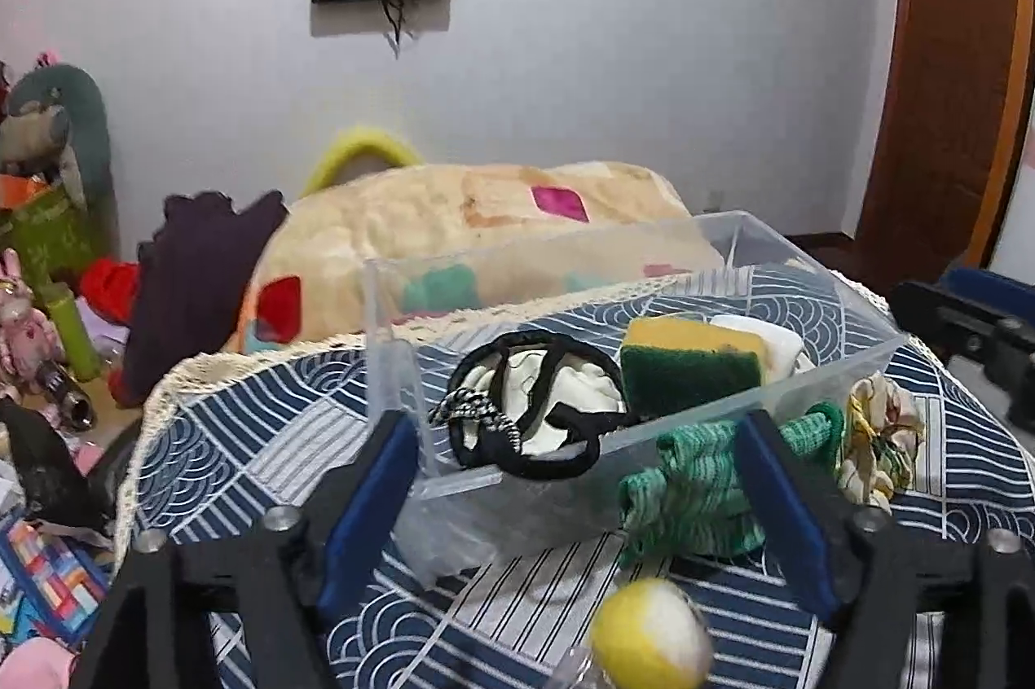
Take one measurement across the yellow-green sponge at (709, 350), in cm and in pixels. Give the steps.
Real span ≈ 6.7 cm
Opposite edges: (621, 375), (760, 336)
Apparent span = √((760 - 621)² + (375 - 336)²) = 144 px
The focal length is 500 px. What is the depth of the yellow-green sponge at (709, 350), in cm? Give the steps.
Distance = focal length × real span / apparent span = 500 × 6.7 / 144 = 23.3 cm
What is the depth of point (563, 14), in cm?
138.2
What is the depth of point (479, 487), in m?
0.152
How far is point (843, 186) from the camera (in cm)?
214.5
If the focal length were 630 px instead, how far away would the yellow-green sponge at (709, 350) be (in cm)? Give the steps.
Distance = focal length × real span / apparent span = 630 × 6.7 / 144 = 29.3 cm
